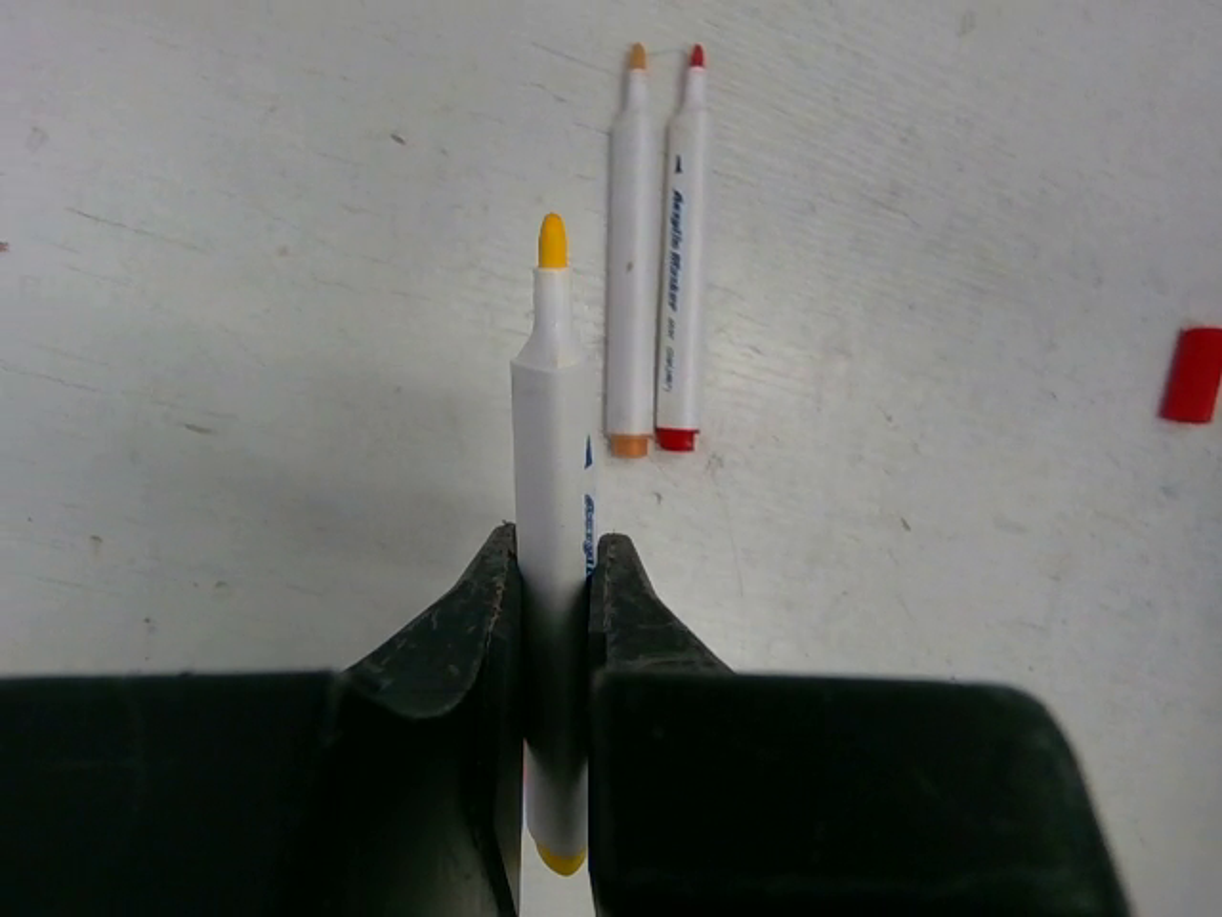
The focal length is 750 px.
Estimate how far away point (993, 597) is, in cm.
24.3
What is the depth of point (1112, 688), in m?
0.254
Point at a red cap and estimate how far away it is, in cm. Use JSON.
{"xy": [1190, 396], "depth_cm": 23.9}
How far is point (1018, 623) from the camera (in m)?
0.245
